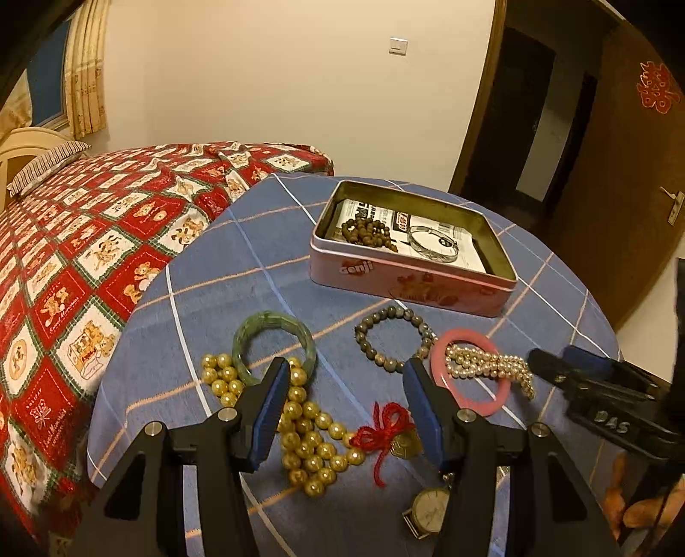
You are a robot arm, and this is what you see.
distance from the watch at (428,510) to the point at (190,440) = 132 millimetres
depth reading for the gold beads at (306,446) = 132 millimetres
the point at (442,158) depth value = 1219 millimetres
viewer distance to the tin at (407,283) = 227 millimetres
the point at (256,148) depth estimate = 524 millimetres
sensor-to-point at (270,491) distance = 112 millimetres
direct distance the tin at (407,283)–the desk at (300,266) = 104 millimetres
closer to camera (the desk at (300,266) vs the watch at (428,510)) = the watch
